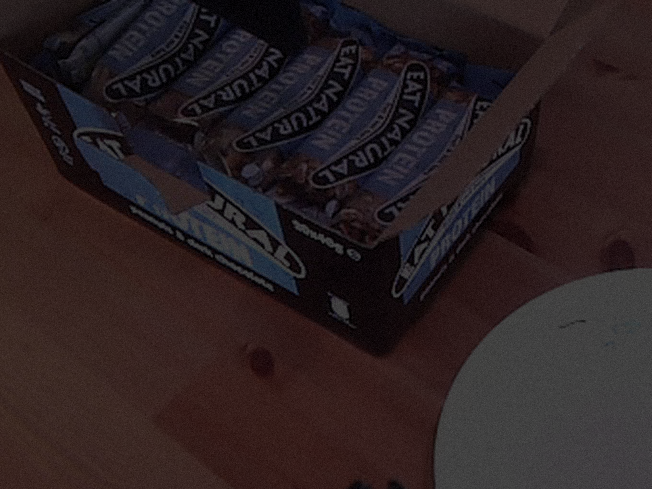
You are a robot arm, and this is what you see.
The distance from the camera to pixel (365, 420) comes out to 15.5 inches.
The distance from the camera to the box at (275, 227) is 14.7 inches.
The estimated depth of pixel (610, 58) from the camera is 20.4 inches.
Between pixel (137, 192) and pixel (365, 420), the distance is 6.5 inches.
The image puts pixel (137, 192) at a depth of 17.6 inches.
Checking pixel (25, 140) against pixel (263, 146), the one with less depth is pixel (263, 146).
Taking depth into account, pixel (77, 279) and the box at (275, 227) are 5.7 inches apart.
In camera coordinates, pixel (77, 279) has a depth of 18.3 inches.
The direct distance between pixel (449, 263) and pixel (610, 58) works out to 7.4 inches.
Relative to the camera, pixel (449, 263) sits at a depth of 16.5 inches.
